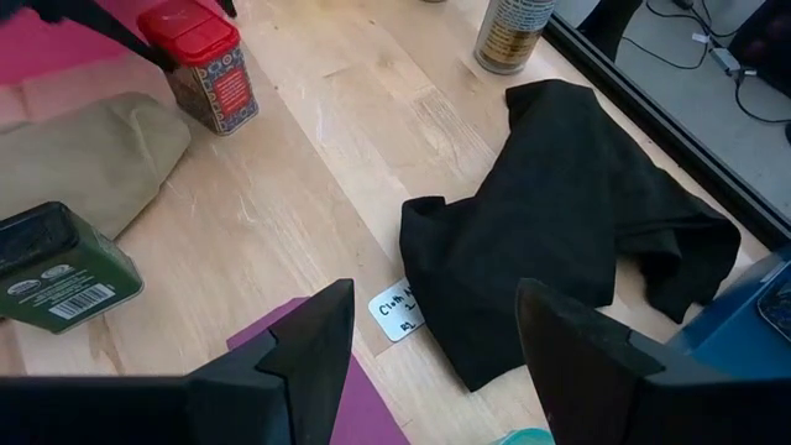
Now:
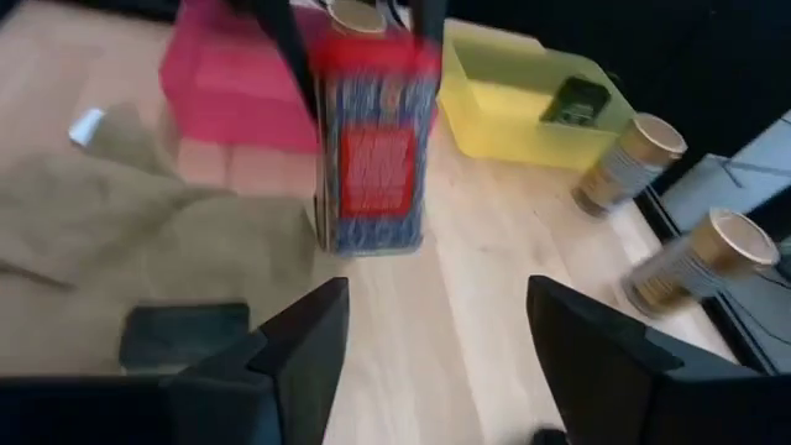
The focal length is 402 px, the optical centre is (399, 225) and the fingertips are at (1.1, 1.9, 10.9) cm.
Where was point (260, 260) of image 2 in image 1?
[88, 170]
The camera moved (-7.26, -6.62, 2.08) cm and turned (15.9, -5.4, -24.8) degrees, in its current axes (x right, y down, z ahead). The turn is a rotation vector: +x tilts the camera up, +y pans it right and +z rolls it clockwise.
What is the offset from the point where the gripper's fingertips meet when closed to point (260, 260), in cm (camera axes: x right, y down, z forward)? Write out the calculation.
Match in image 1: (88, 170)
Lens distortion: small
With the camera's turn undone = (88, 170) rotated by (-15.9, 5.4, 24.8) degrees = (177, 173)
Disparity in y = 173 - 260 = -87 px
Pixels from centre = 173 - 225 = -52 px
Depth = (focal length * move down - pixels from centre * move ahead) / disparity = (402 * (-6.62) - (-52) * 2.08) / (-87) = (-2661.24 - (-108.16)) / (-87) = -2553.08 / (-87) = 29.3 cm
Right of the camera = (x - centre x) * depth / focal length = (260 - 399) * 29.3 / 402 = -10.1 cm
Down from the camera = (y - centre y) * depth / focal length = (260 - 225) * 29.3 / 402 = 2.6 cm
From the fingertips = (right, down, depth) - fingertips = (-10.1, 2.6, 29.3) - (1.1, 1.9, 10.9) = (-11.2, 0.7, 18.4) cm
Between the fingers? no
